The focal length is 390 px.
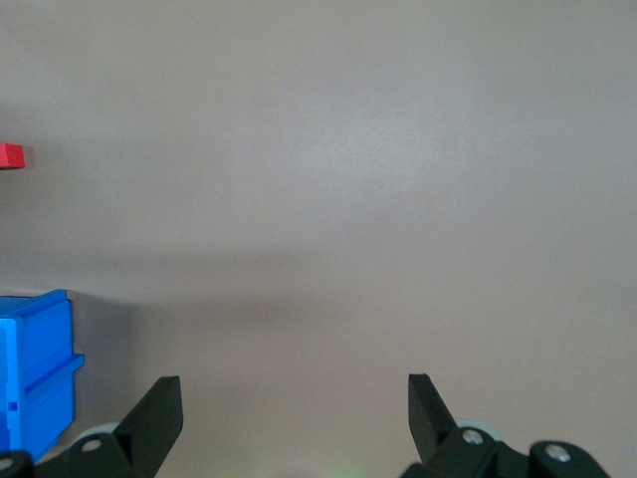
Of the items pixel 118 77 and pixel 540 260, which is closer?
pixel 118 77

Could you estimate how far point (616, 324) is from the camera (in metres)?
0.671

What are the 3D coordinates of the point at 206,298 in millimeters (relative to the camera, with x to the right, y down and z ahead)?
(-197, 99, 663)

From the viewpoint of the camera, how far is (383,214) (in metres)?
0.645

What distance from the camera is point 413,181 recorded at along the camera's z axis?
638 millimetres

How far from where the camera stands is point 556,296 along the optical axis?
66.4 centimetres

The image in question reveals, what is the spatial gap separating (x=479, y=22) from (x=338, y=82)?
0.241 m

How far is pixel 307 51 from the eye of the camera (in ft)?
2.006

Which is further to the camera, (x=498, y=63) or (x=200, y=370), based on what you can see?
(x=200, y=370)

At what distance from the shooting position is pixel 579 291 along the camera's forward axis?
2.176 ft

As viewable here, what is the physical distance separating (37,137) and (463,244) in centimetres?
73.0

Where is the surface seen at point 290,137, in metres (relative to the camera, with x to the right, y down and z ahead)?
(-0.050, -0.168, 0.629)

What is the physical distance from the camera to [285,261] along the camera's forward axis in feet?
2.150

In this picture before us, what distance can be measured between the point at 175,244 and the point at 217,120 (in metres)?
0.217

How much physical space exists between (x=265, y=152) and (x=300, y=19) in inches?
8.50

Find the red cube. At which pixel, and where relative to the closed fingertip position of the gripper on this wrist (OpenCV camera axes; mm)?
(11, 155), offset (-483, -195, 444)

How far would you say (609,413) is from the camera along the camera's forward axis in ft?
2.273

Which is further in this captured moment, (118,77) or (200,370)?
(200,370)
